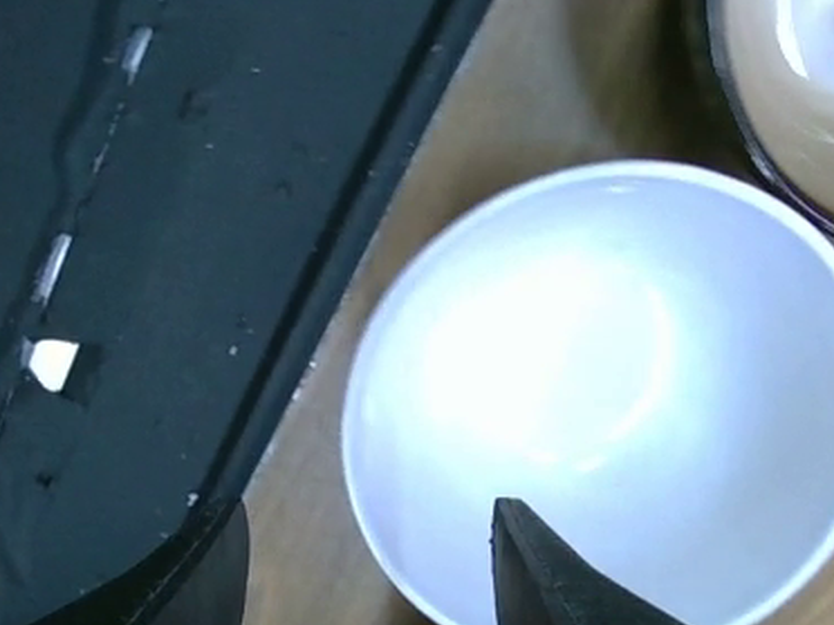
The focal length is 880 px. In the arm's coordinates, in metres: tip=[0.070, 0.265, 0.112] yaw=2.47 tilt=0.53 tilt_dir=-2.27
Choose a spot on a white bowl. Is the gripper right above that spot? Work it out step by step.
White bowl: pixel (633, 348)
Spot straight below the gripper: (371, 422)
Gap right in the picture ≈ 0.069 m
Gap up in the picture ≈ 0.003 m
Picture right, in the arm's axes = (cos(yaw), sin(yaw)) = (cos(2.47), sin(2.47)) = (-0.783, 0.622)
Picture up, in the arm's axes = (-sin(yaw), cos(yaw)) = (-0.622, -0.783)
Move = gap right × picture right + gap up × picture up = 0.069 × (-0.783, 0.622) + 0.003 × (-0.622, -0.783) = (-0.056, 0.041) m
Goal = tip + move = (0.070, 0.265) + (-0.056, 0.041) = (0.014, 0.306) m
Distance to move = √((-0.056)² + 0.041²) = 0.069 m
Lined up (within 0.02 m)? 0.069 ≥ 0.02, so no
